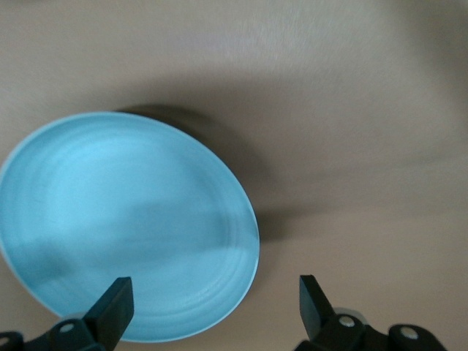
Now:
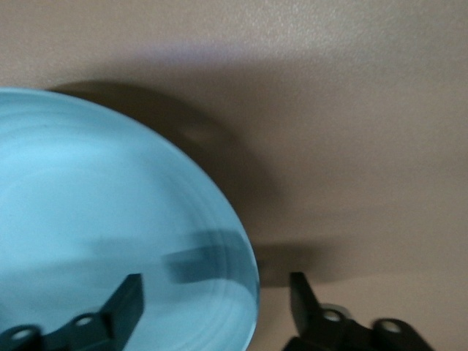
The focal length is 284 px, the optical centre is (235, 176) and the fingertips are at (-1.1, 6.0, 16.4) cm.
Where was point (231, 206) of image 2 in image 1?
[239, 183]
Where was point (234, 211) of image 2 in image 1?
[241, 186]
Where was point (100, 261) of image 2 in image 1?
[140, 222]
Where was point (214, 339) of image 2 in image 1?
[226, 283]
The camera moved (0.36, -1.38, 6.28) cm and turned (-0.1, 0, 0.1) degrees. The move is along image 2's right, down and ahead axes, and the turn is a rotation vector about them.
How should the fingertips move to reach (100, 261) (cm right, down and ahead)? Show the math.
In image 1: (140, 222)
Lens distortion: small
With the camera's turn undone = (140, 222) rotated by (0.1, 0, -0.1) degrees = (140, 222)
Disparity in x = 140 − 100 = 40 px
Pixels from centre = 140 − 235 = -95 px
Depth = (focal length × move right − pixels from centre × move ahead) ÷ disparity = (284 × 0.36 − (-95) × 6.28) ÷ 40 = (102.24 − (-596.6)) ÷ 40 = 698.84 ÷ 40 = 17.5 cm
Right of the camera = (x − centre x) × depth ÷ focal length = (100 − 235) × 17.5 ÷ 284 = -8.3 cm
Down from the camera = (y − centre y) × depth ÷ focal length = (261 − 176) × 17.5 ÷ 284 = 5.2 cm
Offset = (right, down, depth) − fingertips = (-8.3, 5.2, 17.5) − (-1.1, 6.0, 16.4) = (-7.2, -0.8, 1.1) cm
Between the fingers? no
